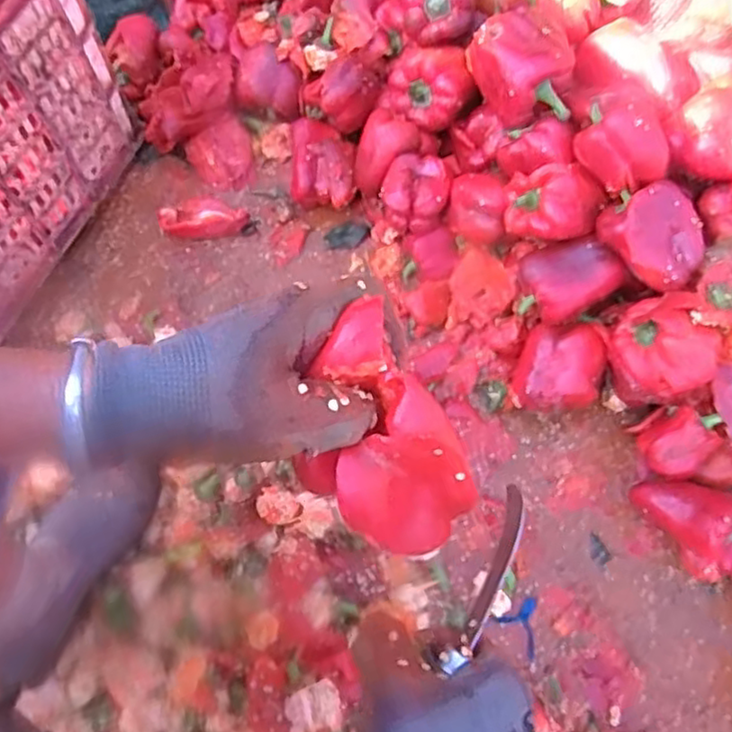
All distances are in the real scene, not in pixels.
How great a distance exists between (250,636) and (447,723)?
1.212 ft

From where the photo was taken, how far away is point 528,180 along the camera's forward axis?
69.8 cm

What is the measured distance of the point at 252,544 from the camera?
693 millimetres

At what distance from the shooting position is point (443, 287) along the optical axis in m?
0.829

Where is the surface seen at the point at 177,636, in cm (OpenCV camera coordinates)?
(-18.2, 26.2, 65.7)

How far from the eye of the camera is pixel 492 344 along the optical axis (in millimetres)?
804

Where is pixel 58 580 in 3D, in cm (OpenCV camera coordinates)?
(-28.9, 20.2, 63.5)

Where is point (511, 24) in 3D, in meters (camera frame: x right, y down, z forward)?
(0.144, -0.338, 0.688)

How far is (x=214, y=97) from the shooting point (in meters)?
0.888

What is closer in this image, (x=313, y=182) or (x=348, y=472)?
(x=348, y=472)

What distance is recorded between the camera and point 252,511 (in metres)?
0.706

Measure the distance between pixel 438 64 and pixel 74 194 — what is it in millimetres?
455

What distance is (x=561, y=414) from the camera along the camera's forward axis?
2.599 feet

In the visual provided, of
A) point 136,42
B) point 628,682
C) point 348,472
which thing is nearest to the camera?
point 348,472

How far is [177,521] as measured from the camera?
70.1cm

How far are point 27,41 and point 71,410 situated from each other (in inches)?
22.21

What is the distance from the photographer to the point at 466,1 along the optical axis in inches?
29.88

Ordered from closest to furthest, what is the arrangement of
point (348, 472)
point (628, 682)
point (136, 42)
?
point (348, 472) < point (628, 682) < point (136, 42)

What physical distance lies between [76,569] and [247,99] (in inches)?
23.48

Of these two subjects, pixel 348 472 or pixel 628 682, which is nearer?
pixel 348 472

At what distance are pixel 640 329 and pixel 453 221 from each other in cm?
23.5

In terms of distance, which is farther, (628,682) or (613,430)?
(613,430)

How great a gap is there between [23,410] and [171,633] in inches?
18.15
